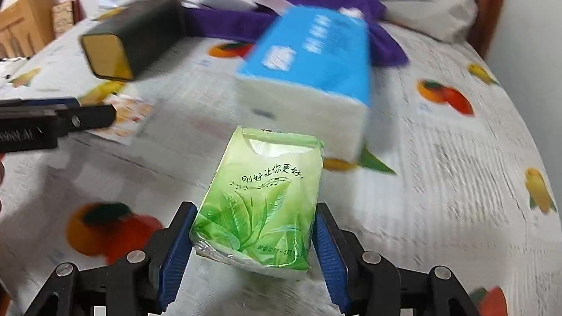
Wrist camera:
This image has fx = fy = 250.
### Is the green tissue pack nearer to the camera than the fruit-print bed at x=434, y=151, or the other way round?
green tissue pack

### In this image, is the green tissue pack narrower than 10 centimetres?
yes

### camera to the blue tissue box distance pls
Use centimetres. Number only.
15.6

